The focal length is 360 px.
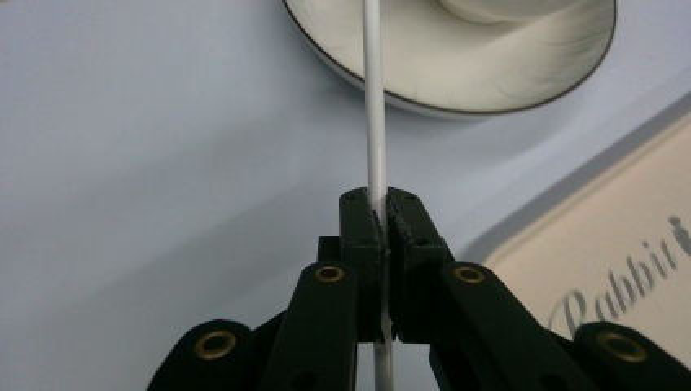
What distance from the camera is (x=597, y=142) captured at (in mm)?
196

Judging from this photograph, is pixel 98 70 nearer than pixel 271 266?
No

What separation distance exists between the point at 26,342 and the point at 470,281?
0.179 meters

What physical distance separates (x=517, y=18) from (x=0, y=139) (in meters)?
0.256

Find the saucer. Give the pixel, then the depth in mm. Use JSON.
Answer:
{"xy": [523, 77], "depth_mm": 189}

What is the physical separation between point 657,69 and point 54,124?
0.343 m

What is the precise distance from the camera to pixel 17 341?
14.5cm

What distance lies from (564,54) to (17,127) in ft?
0.926

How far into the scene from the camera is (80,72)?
0.183 metres

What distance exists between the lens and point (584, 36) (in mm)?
188

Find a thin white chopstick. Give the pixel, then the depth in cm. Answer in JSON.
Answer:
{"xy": [375, 123], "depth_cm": 9.9}

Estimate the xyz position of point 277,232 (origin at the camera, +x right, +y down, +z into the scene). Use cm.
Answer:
(-3.2, 1.7, 16.7)

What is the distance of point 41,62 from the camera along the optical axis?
0.183m

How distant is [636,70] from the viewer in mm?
216

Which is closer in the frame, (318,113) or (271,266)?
(271,266)

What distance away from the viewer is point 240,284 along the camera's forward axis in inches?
6.26

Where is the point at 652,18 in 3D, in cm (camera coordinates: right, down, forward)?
(20.1, -11.6, 23.1)

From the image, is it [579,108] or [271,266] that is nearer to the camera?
[271,266]

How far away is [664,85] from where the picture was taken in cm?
21.3
